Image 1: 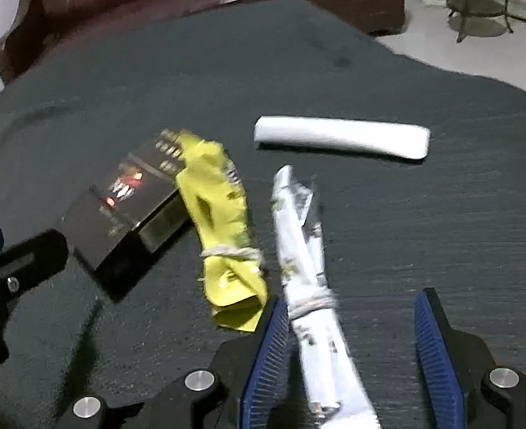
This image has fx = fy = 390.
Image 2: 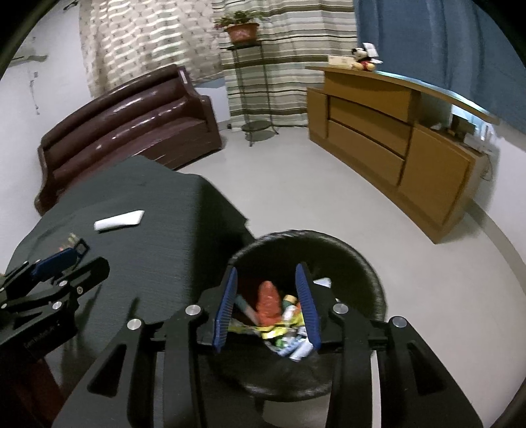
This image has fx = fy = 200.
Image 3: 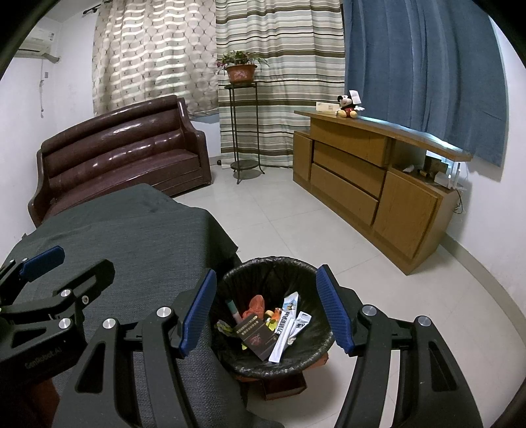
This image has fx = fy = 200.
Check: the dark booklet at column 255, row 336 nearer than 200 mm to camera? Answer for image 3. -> No.
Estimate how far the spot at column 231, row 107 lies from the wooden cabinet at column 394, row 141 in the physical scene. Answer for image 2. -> About 1708 mm, straight-line.
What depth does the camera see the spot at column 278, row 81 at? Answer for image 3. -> That's 1644 mm.
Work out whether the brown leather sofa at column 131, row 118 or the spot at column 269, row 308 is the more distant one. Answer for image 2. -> Farther: the brown leather sofa at column 131, row 118
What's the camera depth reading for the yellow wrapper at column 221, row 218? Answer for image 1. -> It's roughly 158 mm from the lens.
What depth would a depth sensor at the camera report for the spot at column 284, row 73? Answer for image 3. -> 1570 mm or so.
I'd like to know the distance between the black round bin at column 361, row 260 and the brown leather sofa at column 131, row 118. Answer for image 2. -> Roughly 2184 mm.
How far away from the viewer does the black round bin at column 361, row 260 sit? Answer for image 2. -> It's about 259 mm away.
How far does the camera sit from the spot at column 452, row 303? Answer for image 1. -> The camera is 130 mm from the spot at column 452, row 303.
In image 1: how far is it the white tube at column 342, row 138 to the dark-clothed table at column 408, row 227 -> About 62 mm apart.
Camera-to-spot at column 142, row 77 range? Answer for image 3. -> Maybe 1454 mm.
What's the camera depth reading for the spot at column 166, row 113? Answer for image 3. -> Maybe 1760 mm.
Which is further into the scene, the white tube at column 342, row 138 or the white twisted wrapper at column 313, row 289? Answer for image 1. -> I think the white tube.
